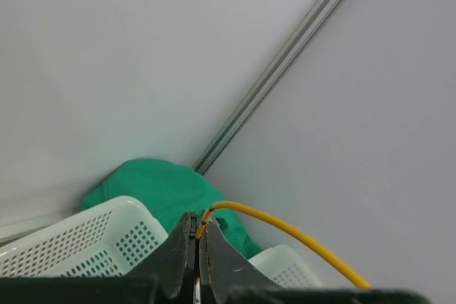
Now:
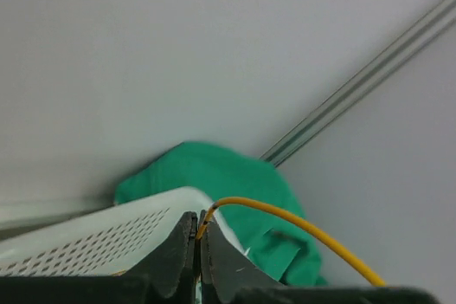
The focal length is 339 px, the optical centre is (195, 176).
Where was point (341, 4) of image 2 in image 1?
[206, 59]
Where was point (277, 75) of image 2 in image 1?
[180, 107]
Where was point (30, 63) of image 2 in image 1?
[6, 141]
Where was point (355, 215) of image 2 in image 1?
[268, 194]
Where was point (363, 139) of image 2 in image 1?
[264, 137]
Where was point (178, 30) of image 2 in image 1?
[93, 103]
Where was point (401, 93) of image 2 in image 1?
[282, 100]
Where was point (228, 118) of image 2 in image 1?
[154, 140]
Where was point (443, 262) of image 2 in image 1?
[326, 219]
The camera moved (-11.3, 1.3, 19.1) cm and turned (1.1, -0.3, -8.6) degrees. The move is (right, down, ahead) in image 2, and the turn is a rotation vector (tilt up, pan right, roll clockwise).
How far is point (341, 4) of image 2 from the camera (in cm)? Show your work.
In image 1: (206, 59)
Lens distortion: small
Corrected for the turn = (206, 59) rotated by (-1.1, 0.3, 8.6) degrees = (224, 69)
Shift in x = 224 - 341 = -117 px
Pixels from centre = 224 - 195 = 29 px
Depth = (focal length · move right - pixels from centre · move ahead) / shift = (339 · (-11.3) - 29 · 19.1) / (-117) = (-3830.7 - 553.9) / (-117) = -4384.6 / (-117) = 37.5 cm
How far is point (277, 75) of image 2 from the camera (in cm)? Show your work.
In image 1: (180, 107)
Lens distortion: small
Corrected for the turn = (180, 107) rotated by (-1.1, 0.3, 8.6) degrees = (192, 112)
Shift in x = 192 - 277 = -85 px
Pixels from centre = 192 - 195 = -3 px
Depth = (focal length · move right - pixels from centre · move ahead) / shift = (339 · (-11.3) - (-3) · 19.1) / (-85) = (-3830.7 - (-57.3)) / (-85) = -3773.4 / (-85) = 44.4 cm
